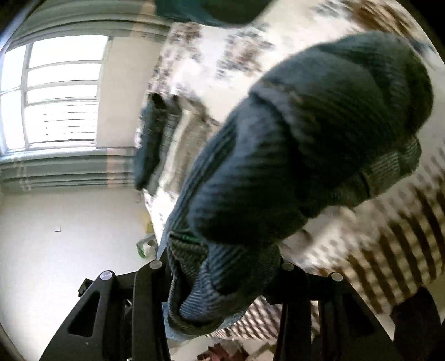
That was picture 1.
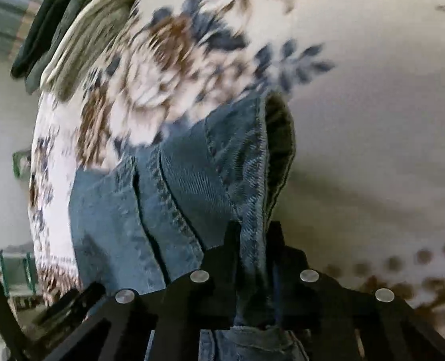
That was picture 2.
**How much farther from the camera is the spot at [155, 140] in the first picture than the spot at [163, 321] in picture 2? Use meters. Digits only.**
0.481

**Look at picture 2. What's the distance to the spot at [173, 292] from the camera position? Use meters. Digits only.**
0.073

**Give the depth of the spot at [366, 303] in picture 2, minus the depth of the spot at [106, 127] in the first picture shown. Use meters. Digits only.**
-1.393

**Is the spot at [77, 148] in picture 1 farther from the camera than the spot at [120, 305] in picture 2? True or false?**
True

